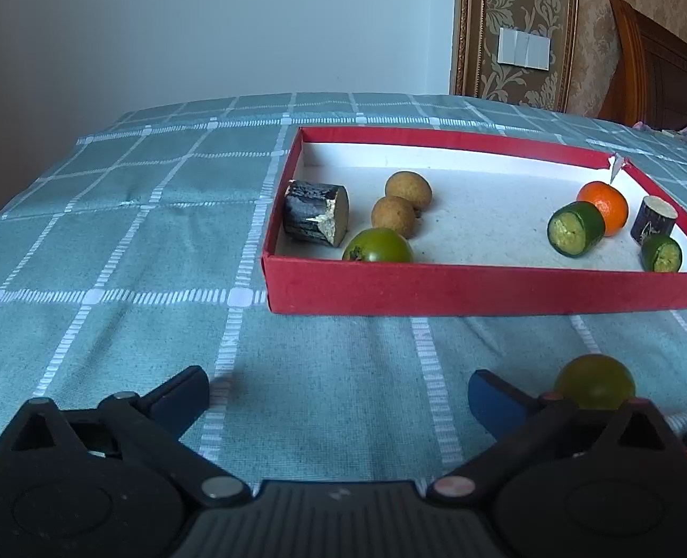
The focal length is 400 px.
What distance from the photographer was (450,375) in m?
0.162

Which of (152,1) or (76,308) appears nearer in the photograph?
(76,308)

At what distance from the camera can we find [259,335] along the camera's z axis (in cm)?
17.9

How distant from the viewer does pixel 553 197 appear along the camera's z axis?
0.296 meters

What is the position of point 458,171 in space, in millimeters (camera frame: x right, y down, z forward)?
(99, -93, 323)

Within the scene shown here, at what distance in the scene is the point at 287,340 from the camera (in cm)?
17.7

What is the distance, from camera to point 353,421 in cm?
14.4

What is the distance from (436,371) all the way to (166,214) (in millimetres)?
215

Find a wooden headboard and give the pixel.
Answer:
(679, 79)

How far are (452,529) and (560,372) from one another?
0.354 feet

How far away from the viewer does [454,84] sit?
2.534 feet

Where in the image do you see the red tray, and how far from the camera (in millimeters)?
[499, 289], 175 millimeters

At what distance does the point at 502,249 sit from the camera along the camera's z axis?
0.764 ft

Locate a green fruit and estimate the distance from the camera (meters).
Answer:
(377, 246), 0.177 meters

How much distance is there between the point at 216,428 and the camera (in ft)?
0.457

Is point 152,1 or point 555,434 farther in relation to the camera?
point 152,1

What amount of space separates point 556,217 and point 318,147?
194 millimetres

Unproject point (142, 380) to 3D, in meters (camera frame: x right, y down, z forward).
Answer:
(-0.088, 0.045, 0.154)

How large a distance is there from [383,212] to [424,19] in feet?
2.534
